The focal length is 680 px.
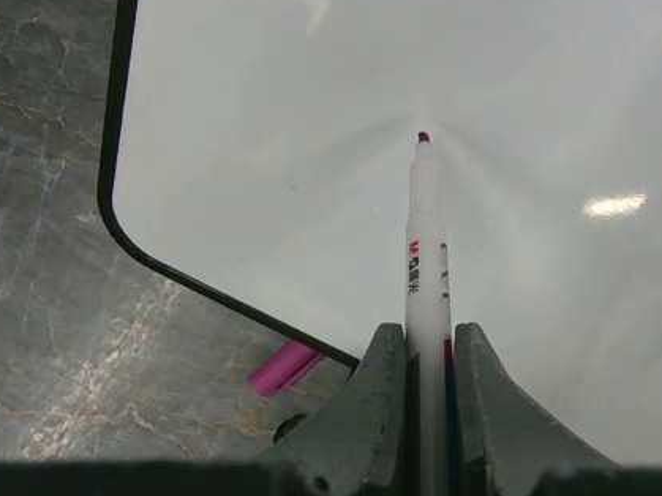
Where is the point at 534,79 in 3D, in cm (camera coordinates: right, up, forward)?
(5.6, 4.6, 18.1)

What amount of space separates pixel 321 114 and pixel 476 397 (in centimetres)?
13.1

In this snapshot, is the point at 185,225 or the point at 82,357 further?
the point at 82,357

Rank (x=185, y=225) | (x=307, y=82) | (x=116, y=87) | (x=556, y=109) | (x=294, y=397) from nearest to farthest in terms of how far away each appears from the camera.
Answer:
(x=556, y=109) → (x=307, y=82) → (x=116, y=87) → (x=185, y=225) → (x=294, y=397)

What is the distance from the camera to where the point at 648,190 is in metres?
0.185

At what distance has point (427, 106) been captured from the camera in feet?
0.647

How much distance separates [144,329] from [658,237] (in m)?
0.203

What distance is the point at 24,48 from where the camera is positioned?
308mm

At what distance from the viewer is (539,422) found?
88 millimetres

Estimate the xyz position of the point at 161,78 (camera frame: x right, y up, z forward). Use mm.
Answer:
(-52, 53, 226)

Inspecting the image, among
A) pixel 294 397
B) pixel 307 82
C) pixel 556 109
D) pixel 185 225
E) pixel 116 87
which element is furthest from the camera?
pixel 294 397

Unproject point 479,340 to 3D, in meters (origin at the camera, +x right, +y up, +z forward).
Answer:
(0.028, -0.018, 0.127)

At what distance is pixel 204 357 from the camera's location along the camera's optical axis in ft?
0.956

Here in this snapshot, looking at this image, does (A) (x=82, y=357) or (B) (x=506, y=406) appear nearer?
(B) (x=506, y=406)

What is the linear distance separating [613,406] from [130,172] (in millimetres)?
191

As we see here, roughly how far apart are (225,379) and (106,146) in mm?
103

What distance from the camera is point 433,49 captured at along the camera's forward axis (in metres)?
0.187

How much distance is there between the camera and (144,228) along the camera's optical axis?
267 millimetres

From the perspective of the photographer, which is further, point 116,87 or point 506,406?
point 116,87

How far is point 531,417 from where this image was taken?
0.089 metres

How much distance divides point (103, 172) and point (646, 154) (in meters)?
0.184

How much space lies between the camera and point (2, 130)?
0.304 m

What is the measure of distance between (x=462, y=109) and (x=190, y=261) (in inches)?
4.92
